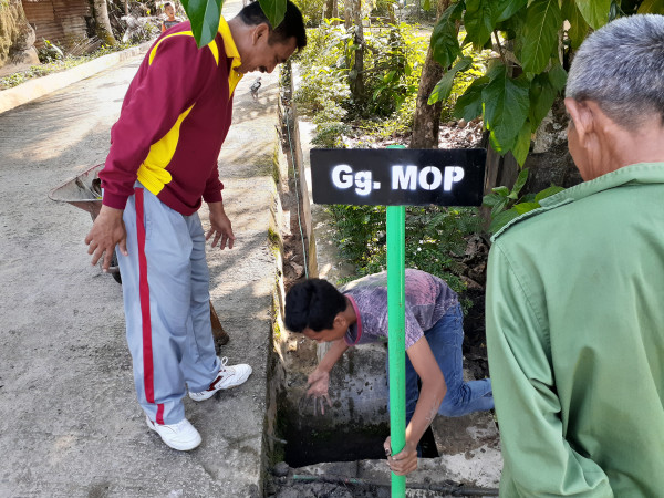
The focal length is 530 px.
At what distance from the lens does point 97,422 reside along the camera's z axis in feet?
8.36

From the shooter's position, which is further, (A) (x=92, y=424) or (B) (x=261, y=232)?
(B) (x=261, y=232)

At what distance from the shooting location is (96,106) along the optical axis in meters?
9.26

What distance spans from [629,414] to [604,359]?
0.46 ft

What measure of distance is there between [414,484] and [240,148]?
493 centimetres

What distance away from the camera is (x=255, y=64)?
212 centimetres

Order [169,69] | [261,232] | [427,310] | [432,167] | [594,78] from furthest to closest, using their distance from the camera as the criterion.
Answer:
[261,232] → [427,310] → [169,69] → [432,167] → [594,78]

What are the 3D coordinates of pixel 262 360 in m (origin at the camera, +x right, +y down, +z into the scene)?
(-0.38, 0.62, 2.95)

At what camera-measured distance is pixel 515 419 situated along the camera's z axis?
109 cm

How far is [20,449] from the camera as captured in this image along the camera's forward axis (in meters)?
2.40

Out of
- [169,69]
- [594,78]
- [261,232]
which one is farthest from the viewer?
[261,232]

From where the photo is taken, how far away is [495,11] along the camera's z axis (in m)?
1.91

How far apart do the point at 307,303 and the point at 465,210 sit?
1.79 metres

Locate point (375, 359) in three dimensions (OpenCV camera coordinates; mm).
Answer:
(254, 640, 3080)

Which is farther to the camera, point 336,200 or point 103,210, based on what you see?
point 103,210

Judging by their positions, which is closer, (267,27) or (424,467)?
(267,27)

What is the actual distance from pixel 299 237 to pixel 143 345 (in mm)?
3814

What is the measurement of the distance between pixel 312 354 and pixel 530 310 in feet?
10.2

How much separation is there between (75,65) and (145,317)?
517 inches

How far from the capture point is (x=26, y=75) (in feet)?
37.1

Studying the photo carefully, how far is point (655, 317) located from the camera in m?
1.01

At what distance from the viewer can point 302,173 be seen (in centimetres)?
559

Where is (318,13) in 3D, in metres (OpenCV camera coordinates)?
(-0.42, -7.09, 15.98)
